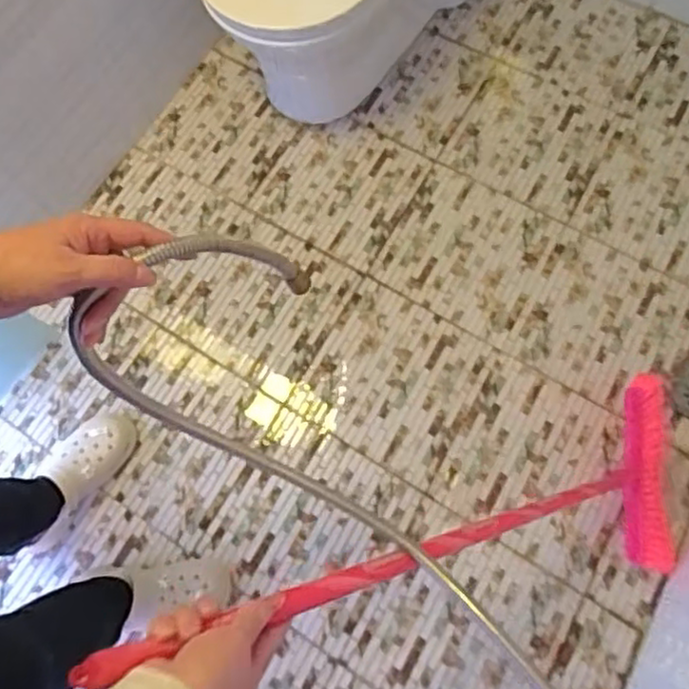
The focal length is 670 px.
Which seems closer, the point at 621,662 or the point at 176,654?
the point at 176,654

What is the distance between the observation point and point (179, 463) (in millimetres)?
1252

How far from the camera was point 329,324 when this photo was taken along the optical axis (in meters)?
1.30

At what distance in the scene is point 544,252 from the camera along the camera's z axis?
131.5 centimetres

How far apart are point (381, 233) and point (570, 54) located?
593mm

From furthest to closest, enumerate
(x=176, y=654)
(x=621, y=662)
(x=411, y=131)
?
(x=411, y=131), (x=621, y=662), (x=176, y=654)

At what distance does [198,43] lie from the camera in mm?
1324

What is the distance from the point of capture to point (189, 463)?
1252 millimetres

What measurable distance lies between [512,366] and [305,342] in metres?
0.39

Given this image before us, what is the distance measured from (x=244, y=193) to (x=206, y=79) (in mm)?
289

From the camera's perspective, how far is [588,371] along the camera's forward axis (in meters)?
1.26

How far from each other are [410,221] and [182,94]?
0.57 metres

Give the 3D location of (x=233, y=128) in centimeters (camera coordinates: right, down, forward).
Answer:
(-23.8, -46.7, 137.3)

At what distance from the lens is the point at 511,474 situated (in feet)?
4.05

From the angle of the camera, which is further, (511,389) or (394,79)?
(394,79)

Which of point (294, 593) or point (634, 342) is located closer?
point (294, 593)

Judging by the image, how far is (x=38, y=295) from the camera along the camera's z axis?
427 millimetres

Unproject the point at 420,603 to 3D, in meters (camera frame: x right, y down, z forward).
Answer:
(0.123, 0.407, 1.199)

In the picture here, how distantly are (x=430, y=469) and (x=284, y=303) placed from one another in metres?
0.40

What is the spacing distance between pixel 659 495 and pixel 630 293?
36.0cm

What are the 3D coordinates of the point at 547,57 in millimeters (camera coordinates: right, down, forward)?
(448, -634, 1393)

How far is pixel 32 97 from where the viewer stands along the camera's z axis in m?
1.04

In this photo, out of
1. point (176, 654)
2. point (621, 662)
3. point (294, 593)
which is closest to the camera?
point (176, 654)
